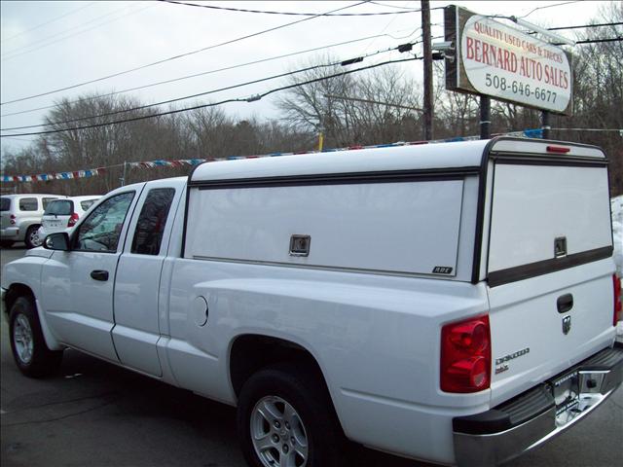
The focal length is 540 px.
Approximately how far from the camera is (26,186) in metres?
41.3

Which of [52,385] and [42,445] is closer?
[42,445]

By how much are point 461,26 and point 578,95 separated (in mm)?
15905

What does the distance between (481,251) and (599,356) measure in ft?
5.25

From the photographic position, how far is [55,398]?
4.77 metres

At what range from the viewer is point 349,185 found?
2.88 metres

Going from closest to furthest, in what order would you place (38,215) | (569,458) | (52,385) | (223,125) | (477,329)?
(477,329), (569,458), (52,385), (38,215), (223,125)

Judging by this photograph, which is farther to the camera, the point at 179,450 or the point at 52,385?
the point at 52,385

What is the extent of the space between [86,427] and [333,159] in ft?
9.45

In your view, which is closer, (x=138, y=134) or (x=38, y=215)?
(x=38, y=215)

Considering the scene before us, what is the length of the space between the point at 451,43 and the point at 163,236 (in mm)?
8482

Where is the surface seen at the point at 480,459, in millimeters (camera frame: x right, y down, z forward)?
(740, 991, 2379)

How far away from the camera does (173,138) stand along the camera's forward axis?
25125 mm

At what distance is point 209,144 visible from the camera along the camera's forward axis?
90.2 feet

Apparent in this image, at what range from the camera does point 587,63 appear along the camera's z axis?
22.6m

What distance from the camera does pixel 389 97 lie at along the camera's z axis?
36156mm

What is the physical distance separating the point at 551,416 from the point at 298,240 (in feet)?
5.20

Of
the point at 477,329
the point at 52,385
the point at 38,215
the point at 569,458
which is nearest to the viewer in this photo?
the point at 477,329

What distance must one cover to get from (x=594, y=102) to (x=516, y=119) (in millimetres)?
5531

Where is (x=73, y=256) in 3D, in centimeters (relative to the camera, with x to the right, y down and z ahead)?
(-207, 20, 471)

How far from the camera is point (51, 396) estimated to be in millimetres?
4812

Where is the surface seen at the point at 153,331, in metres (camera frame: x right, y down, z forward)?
(-1.13, 0.70, 3.89)

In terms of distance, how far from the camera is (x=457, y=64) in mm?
10453
